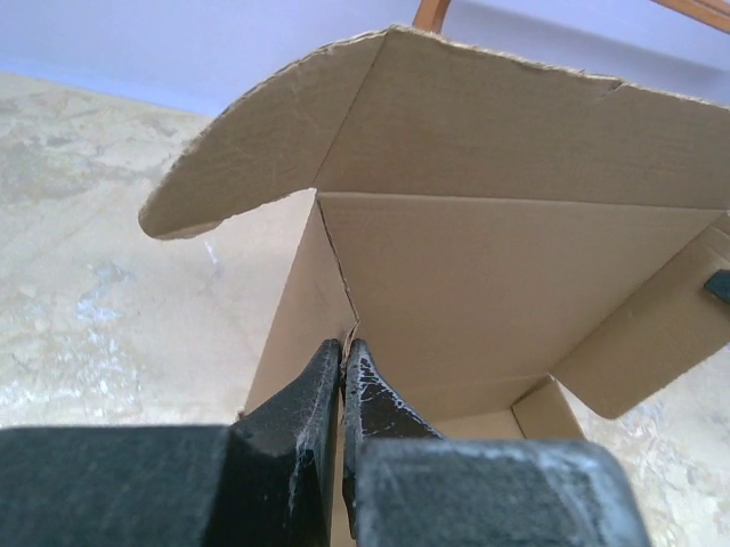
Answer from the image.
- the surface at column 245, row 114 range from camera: 10.8 cm
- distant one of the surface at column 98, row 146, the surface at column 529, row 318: The surface at column 98, row 146
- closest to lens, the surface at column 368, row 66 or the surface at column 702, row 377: The surface at column 368, row 66
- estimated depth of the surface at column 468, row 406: 36.5 cm
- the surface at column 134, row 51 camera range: 47.9 cm
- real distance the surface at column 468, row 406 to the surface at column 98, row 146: 43.0 cm
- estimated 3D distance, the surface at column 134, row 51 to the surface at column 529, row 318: 49.3 cm
